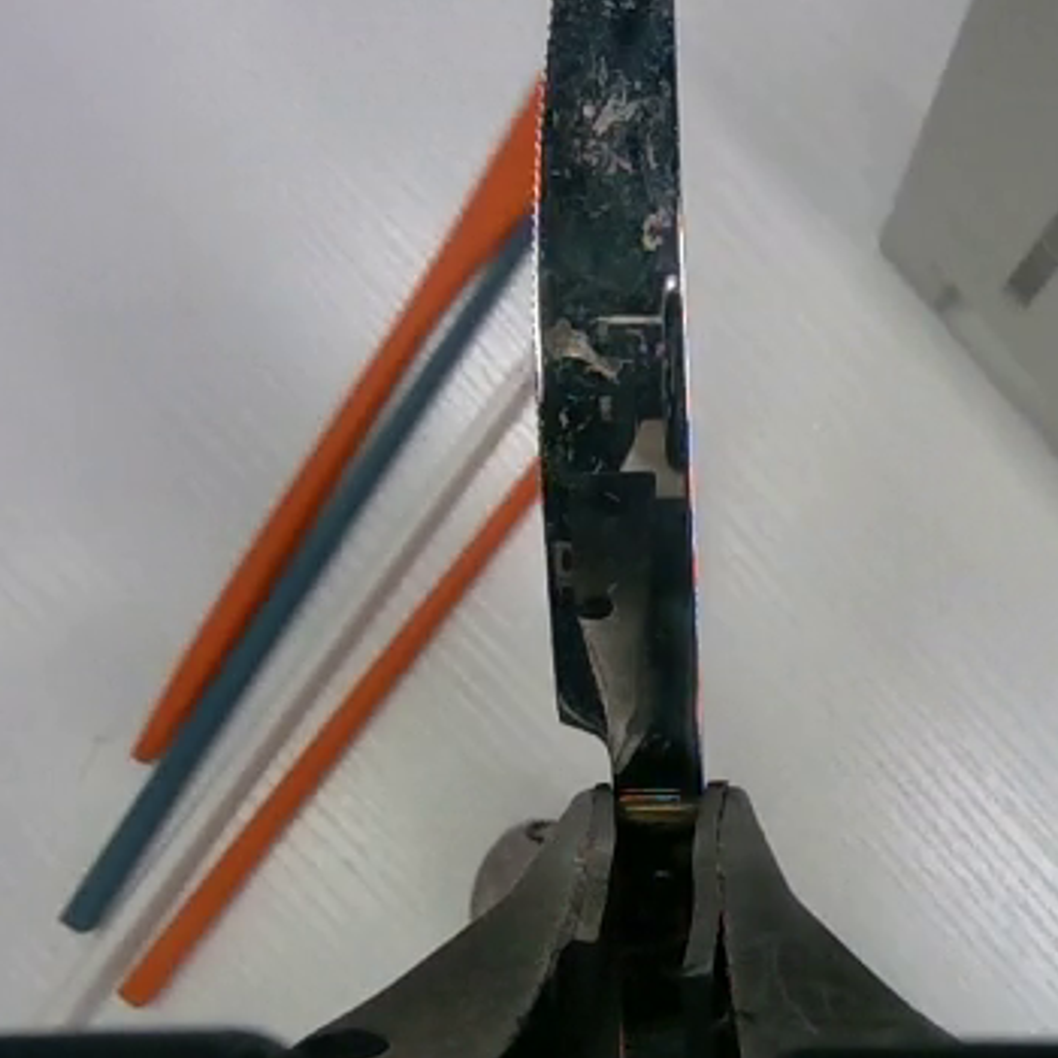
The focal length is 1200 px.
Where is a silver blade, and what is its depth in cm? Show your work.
Position in the image: (615, 424)
Opposite edges: (540, 372), (682, 367)
Apparent span = √((682 - 540)² + (372 - 367)²) = 142 px
Actual span ≈ 1.5 cm
Distance = focal length × actual span / apparent span = 1200 × 1.5 / 142 = 12.7 cm
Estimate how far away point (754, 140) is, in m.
0.268
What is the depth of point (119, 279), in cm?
26.7
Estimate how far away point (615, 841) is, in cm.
12.5
